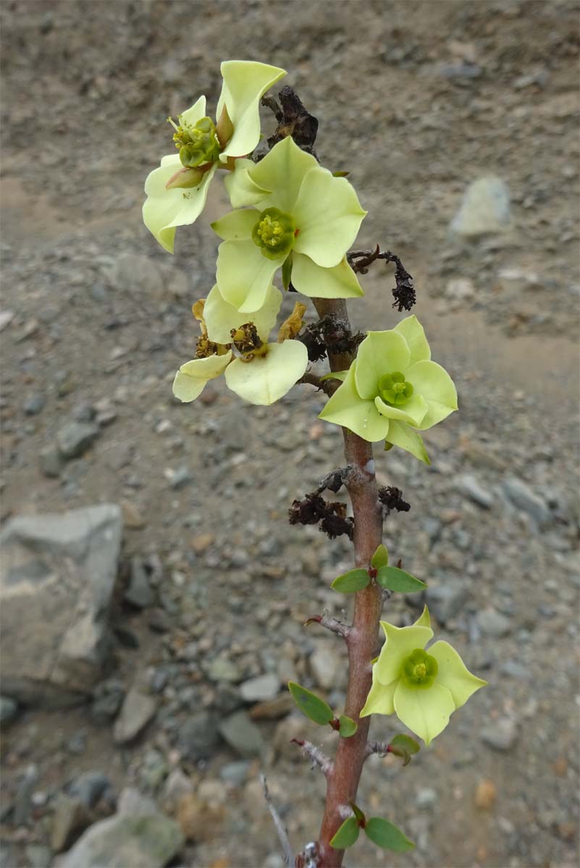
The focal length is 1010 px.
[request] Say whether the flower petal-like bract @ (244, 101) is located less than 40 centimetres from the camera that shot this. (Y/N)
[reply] Y
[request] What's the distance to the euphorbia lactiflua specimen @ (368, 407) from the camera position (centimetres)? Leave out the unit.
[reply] 20.0
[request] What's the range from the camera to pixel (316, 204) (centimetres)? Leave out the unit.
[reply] 19.1
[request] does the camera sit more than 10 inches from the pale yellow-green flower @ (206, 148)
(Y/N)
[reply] N
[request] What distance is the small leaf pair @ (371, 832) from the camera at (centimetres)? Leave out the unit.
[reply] 22.1
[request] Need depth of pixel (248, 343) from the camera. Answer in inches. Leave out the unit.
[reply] 7.9
